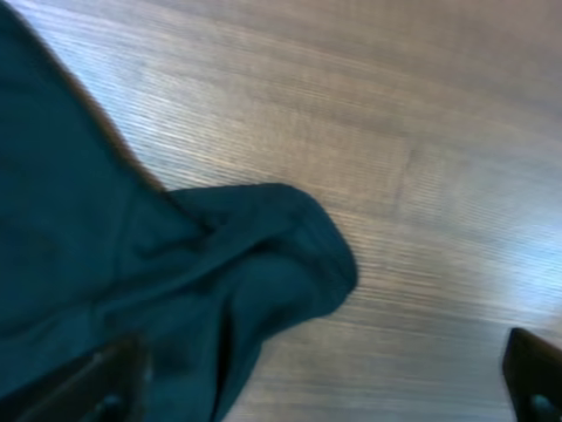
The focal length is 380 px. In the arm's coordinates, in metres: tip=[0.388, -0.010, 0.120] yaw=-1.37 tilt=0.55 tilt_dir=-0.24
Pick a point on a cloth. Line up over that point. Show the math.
Cloth: at (98, 258)
Where the gripper would land: (274, 280)
Gap right in the image ≈ -0.091 m
Gap up in the image ≈ 0.012 m
Image right, in the arm's axes = (cos(yaw), sin(yaw)) = (cos(-1.37), sin(-1.37)) = (0.199, -0.980)
Image up, in the arm's axes = (-sin(yaw), cos(yaw)) = (0.980, 0.199)
Move = gap right × image right + gap up × image up = -0.091 × (0.199, -0.980) + 0.012 × (0.980, 0.199) = (-0.006, 0.092) m
New position = tip + move = (0.388, -0.010) + (-0.006, 0.092) = (0.382, 0.082) m
Length of the move = √((-0.006)² + 0.092²) = 0.092 m
Lined up before moving (within 0.02 m)? 0.092 ≥ 0.02, so no
